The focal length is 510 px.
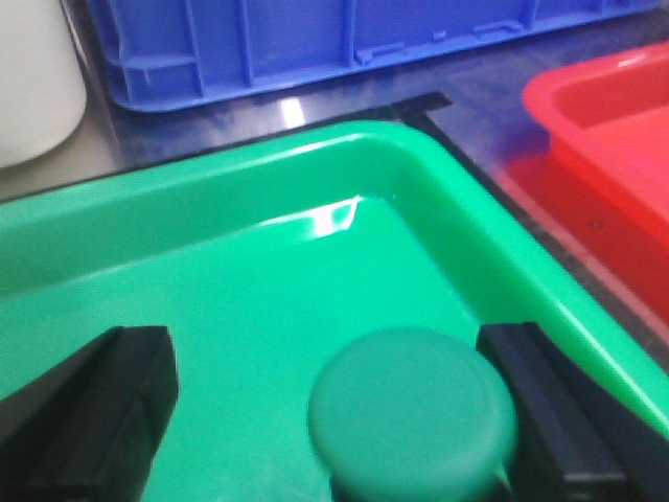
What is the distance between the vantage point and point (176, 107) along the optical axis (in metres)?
0.29

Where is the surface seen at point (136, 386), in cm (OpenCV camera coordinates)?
(-3.2, 2.7, 8.9)

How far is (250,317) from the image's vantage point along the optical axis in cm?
19.8

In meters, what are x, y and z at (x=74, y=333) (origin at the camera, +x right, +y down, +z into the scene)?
(-0.091, 0.039, 0.193)

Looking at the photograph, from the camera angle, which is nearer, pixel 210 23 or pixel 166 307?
pixel 166 307

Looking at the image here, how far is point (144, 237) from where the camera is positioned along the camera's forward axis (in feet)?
0.70

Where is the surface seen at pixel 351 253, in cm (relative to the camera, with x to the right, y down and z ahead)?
(1.4, 1.1, 21.9)

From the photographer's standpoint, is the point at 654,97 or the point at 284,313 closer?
the point at 284,313

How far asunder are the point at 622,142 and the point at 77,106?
28.9 centimetres

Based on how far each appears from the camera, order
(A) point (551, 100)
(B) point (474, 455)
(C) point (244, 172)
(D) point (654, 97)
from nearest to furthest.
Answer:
1. (B) point (474, 455)
2. (C) point (244, 172)
3. (A) point (551, 100)
4. (D) point (654, 97)

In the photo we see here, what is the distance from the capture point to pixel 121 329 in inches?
4.24

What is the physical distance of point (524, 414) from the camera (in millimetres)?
82

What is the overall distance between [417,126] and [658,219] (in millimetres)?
131

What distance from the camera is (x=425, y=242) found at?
220mm

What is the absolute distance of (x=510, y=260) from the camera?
182mm

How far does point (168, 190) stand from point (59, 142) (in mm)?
98

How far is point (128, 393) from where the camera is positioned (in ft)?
0.29

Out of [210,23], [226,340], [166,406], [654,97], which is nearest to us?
[166,406]

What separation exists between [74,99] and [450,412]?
10.15 inches

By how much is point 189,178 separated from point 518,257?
0.13 meters

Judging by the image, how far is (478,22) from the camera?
0.34 m

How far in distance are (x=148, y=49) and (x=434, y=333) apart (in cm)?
23.5

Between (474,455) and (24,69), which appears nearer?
(474,455)
